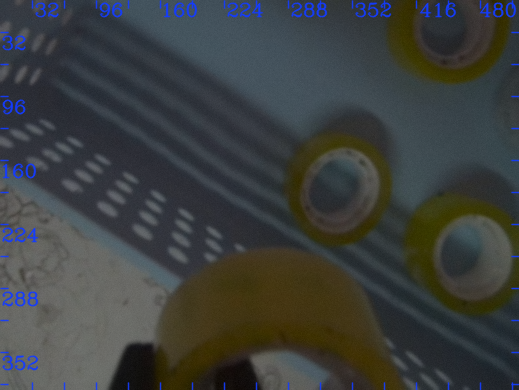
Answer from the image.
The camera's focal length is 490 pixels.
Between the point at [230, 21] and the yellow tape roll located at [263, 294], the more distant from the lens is the point at [230, 21].
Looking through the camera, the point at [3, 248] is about 242 millimeters away.
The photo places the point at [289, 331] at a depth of 90 millimeters.
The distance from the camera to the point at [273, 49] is 237 millimeters.
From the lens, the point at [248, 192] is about 250 millimeters away.
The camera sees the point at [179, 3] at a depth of 227 millimeters.
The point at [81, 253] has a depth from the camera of 248 millimeters.
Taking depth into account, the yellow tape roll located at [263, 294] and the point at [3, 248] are 197 millimeters apart.
